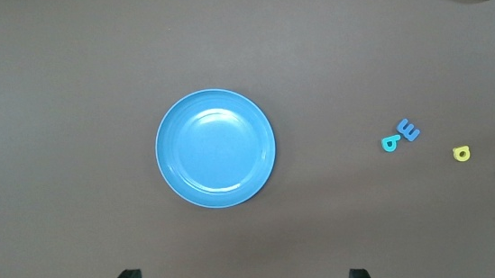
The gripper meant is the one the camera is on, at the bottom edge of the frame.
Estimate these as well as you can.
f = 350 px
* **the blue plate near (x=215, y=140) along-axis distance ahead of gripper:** 43.3 centimeters
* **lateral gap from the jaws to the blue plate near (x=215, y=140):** left by 8.1 centimeters
